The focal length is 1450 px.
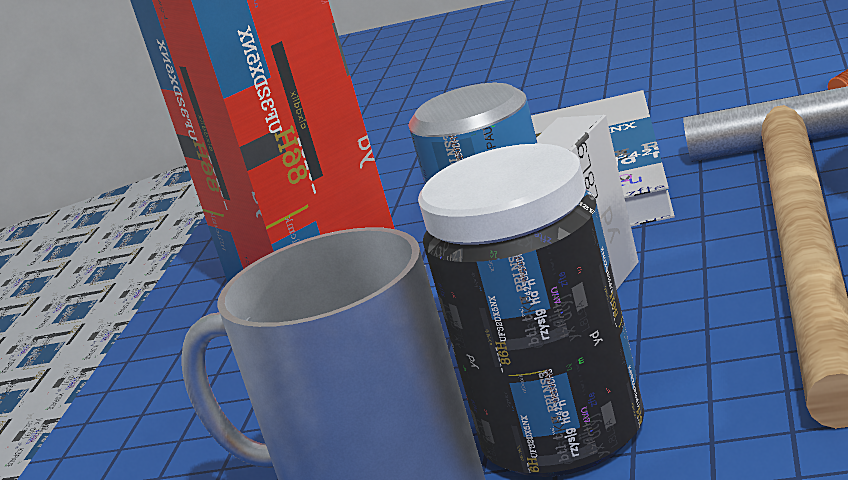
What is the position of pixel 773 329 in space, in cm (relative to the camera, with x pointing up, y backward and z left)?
(-4.1, -65.7, -15.8)

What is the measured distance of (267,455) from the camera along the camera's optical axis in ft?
2.01

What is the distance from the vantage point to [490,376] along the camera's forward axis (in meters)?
0.58

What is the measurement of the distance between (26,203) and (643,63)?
2.87m

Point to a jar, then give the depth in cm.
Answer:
(532, 309), 55.7 cm

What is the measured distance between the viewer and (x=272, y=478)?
65.2 centimetres

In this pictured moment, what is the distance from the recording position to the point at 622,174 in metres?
0.82

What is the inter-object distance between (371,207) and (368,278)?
22.6 cm

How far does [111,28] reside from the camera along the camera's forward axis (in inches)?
141.86

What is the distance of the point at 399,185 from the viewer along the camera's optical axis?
0.95 m

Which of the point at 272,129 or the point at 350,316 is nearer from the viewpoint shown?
the point at 350,316

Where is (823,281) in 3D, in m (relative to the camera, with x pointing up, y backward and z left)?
(-0.018, -0.633, -0.174)

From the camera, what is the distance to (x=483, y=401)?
58.7cm

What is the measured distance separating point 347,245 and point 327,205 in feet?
0.69

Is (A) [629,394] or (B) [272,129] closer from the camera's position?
(A) [629,394]

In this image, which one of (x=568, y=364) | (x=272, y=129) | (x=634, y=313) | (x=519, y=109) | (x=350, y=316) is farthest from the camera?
(x=272, y=129)

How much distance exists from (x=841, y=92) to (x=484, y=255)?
362 mm

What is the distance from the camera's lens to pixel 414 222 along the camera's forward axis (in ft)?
2.91
